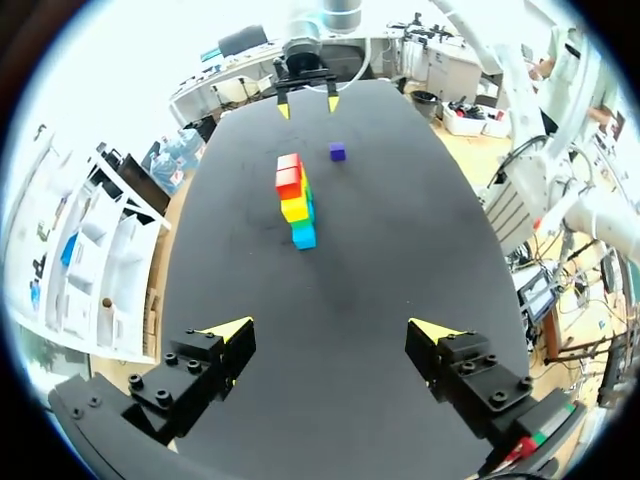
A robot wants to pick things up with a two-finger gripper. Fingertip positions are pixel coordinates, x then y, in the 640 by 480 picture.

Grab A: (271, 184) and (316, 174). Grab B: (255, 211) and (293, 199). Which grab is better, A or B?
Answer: A

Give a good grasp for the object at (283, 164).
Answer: [[275, 195], [310, 189]]

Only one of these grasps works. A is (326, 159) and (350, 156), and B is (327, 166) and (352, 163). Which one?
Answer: A

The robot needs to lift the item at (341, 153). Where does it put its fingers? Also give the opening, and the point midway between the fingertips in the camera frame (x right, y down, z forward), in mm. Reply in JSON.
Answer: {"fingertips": [[327, 156], [349, 153]], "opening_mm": 49, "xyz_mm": [19, -196, 430]}

